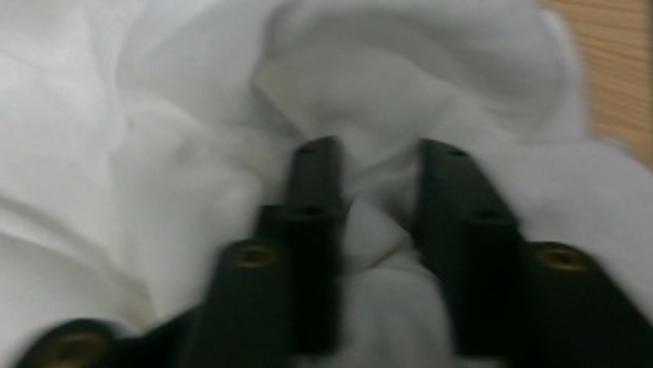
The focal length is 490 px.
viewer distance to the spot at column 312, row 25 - 13 cm
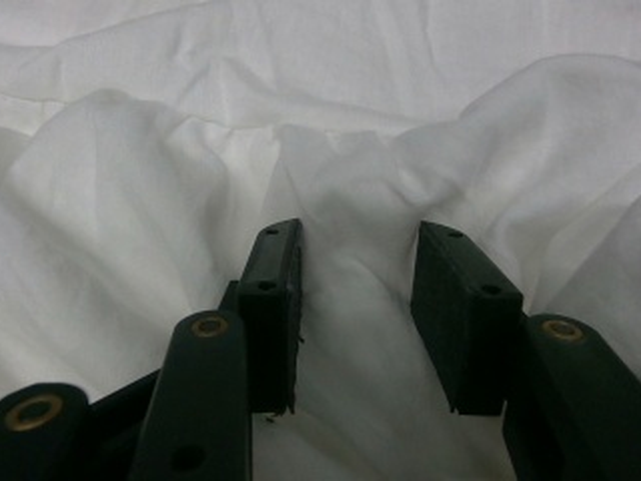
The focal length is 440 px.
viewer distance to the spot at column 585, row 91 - 15 cm
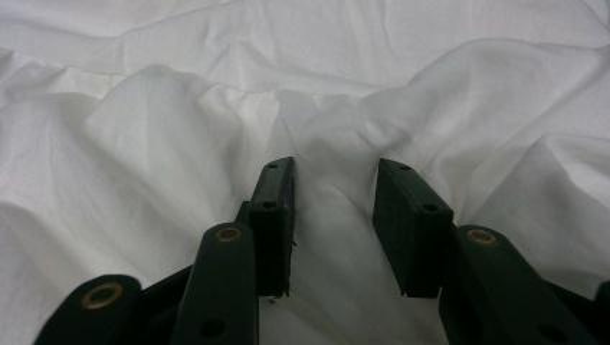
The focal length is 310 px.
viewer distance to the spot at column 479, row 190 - 12 cm
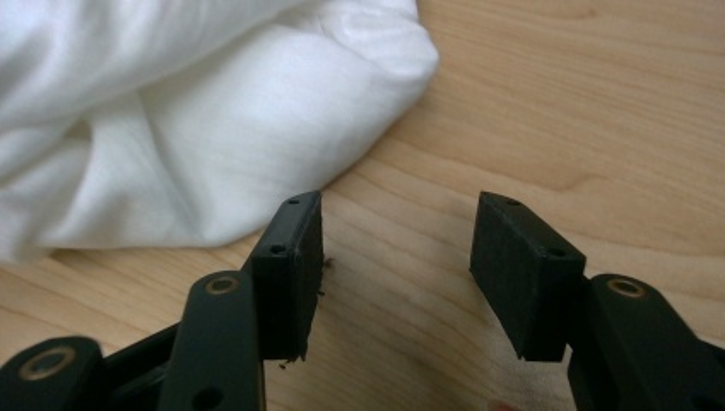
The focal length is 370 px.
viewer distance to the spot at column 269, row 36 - 11 cm
